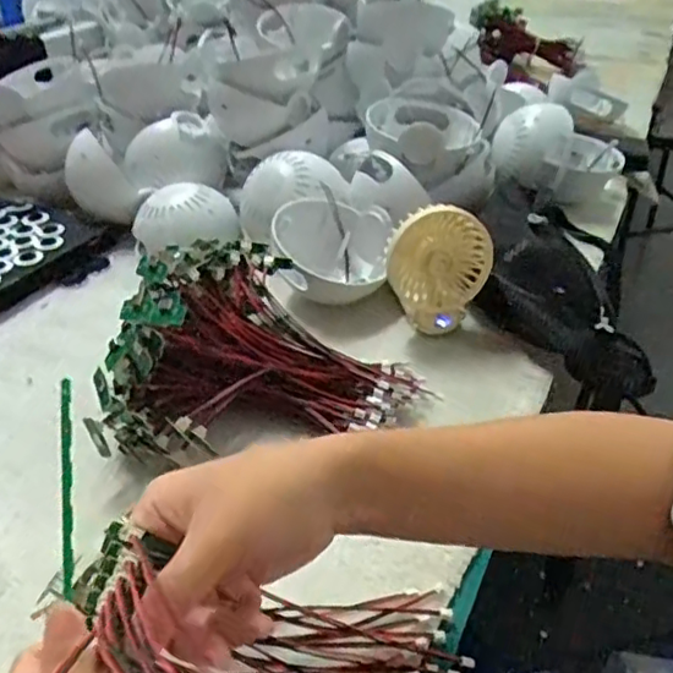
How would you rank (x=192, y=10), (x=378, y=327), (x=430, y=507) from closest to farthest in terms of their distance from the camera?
(x=430, y=507), (x=378, y=327), (x=192, y=10)

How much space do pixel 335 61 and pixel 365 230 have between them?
25.3 cm

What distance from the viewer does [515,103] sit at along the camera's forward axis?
88.9cm

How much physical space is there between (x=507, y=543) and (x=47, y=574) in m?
0.274

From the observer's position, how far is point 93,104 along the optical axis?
0.788m

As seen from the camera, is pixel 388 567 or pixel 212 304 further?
pixel 212 304

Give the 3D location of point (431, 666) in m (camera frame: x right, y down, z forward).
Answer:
(0.050, 0.172, 0.358)

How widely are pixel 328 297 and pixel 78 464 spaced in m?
0.253

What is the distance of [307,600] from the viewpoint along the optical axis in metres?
0.405

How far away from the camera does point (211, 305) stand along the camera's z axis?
498 mm

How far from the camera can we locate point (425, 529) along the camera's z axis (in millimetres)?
336

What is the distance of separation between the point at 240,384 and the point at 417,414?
13.5 cm

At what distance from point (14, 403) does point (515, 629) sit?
2.509ft

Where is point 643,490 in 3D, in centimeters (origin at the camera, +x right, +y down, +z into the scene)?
(16.4, 8.2, 36.8)

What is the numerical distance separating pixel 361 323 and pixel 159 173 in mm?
307

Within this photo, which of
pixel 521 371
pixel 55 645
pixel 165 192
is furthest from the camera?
pixel 165 192

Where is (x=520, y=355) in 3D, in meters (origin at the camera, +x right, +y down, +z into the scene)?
(0.157, 0.016, 0.583)

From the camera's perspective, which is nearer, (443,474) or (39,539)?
(443,474)

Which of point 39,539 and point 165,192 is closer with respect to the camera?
point 39,539

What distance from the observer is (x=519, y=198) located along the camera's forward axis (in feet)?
2.401

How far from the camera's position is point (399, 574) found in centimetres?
40.6

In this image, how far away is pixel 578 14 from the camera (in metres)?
1.949

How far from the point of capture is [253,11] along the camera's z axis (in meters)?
0.938
